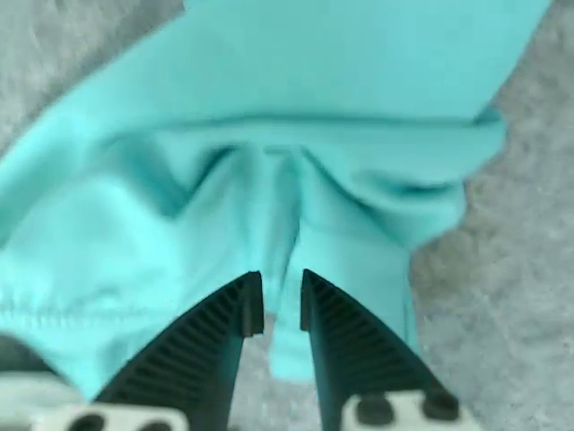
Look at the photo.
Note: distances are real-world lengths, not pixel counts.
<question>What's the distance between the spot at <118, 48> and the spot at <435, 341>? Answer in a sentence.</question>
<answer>Measured point to point, the spot at <118, 48> and the spot at <435, 341> are 20.1 cm apart.</answer>
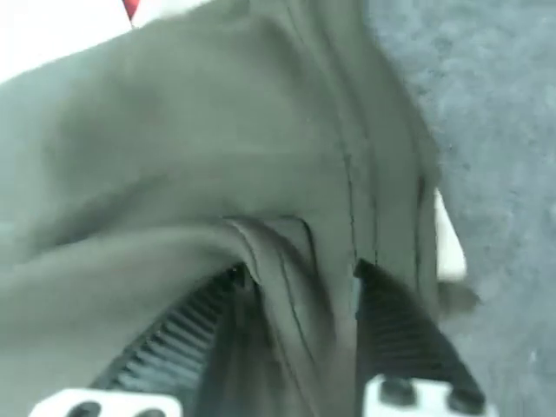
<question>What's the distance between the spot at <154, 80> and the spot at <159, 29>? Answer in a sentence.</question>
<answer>Measured point to point, the spot at <154, 80> and the spot at <159, 29> are 1.3 cm apart.</answer>
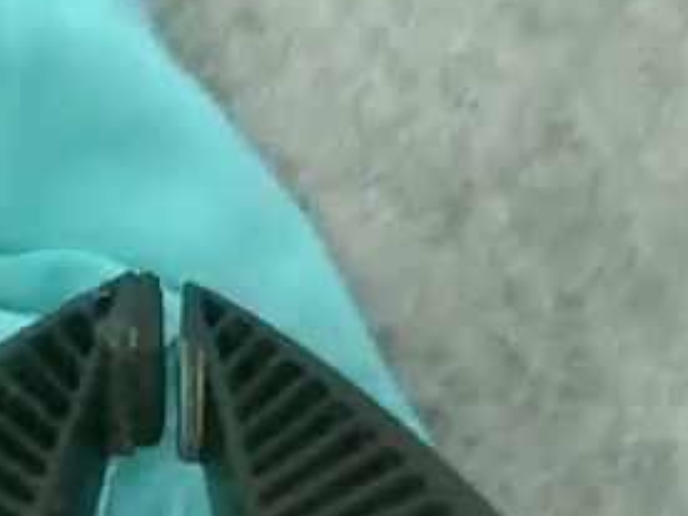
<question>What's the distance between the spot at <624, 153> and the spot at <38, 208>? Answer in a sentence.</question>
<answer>Measured point to point, the spot at <624, 153> and the spot at <38, 208> are 10.3 cm apart.</answer>
